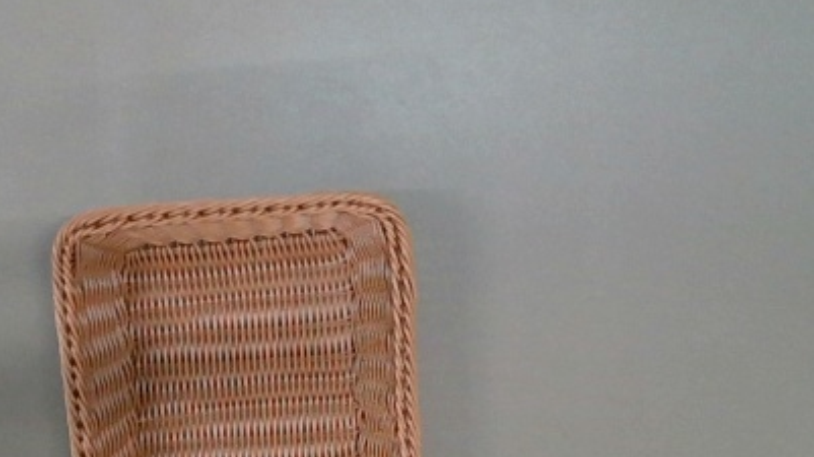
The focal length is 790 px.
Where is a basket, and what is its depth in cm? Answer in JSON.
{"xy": [236, 334], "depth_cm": 60.2}
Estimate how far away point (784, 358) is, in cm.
61.8
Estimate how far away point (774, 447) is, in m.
0.628
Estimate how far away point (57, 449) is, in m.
0.611
